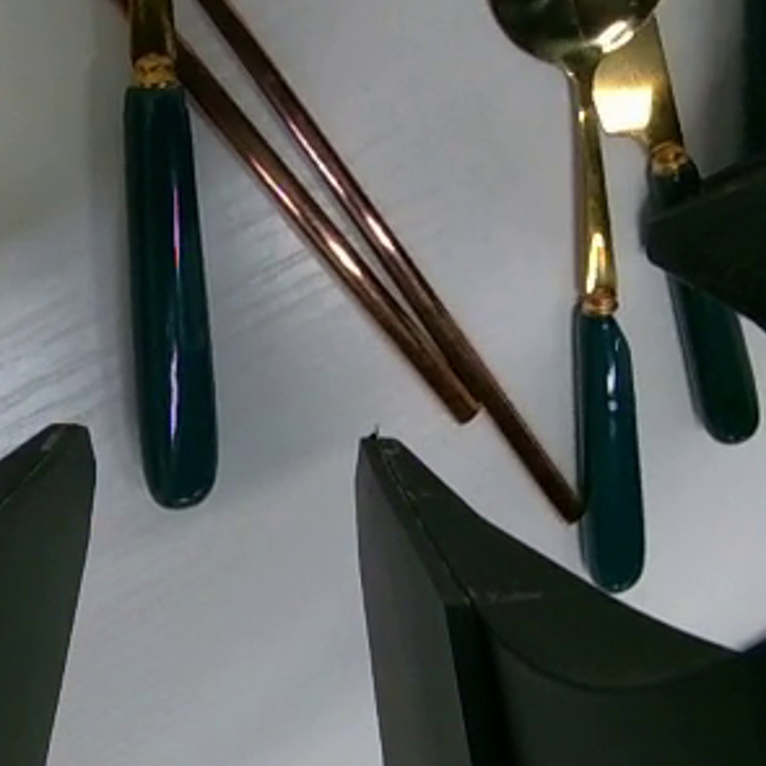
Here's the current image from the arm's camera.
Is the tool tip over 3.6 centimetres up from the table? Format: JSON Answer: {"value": true}
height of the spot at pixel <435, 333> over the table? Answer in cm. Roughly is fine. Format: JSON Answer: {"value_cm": 0}
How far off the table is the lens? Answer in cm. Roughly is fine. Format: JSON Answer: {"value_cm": 18}
